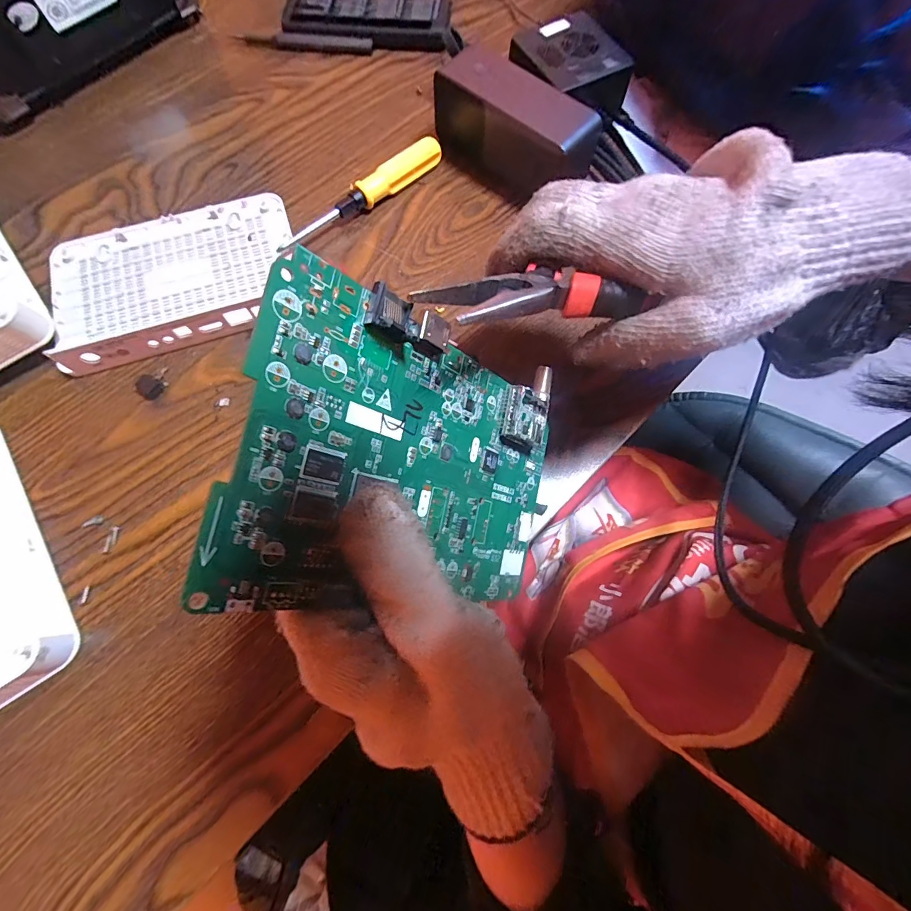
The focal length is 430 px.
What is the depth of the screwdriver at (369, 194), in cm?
34.3
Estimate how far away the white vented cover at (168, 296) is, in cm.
31.2
